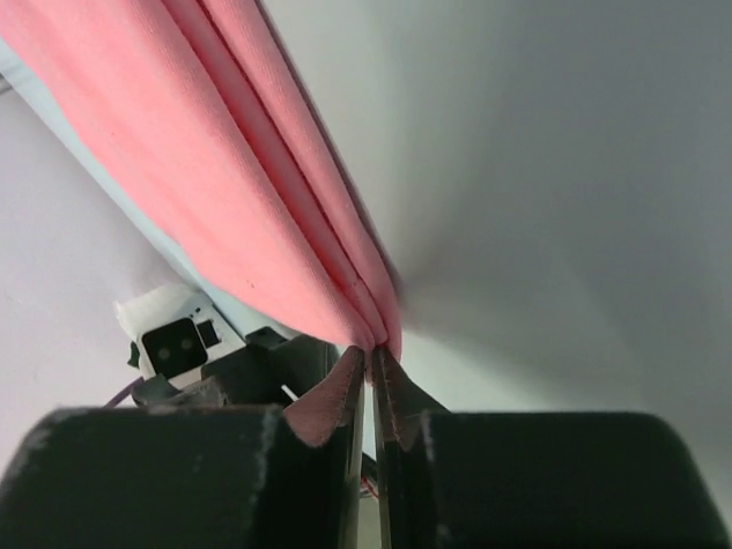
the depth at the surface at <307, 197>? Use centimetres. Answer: Estimated at 15.7 cm.
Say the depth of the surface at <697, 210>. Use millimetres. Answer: Its depth is about 80 mm.
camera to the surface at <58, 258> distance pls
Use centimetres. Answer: It's about 76.4 cm away.
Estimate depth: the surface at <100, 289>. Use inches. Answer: Its depth is about 31.3 in.
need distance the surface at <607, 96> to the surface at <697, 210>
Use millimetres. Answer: Somewhere around 26 mm.
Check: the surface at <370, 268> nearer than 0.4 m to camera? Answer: Yes.
